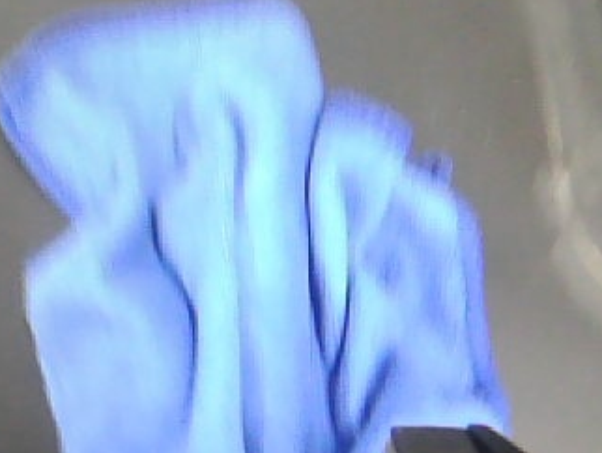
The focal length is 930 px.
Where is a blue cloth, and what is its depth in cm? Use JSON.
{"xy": [257, 296], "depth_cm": 20.8}
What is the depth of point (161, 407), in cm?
20.0
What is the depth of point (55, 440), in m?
0.245
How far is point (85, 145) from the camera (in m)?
0.258
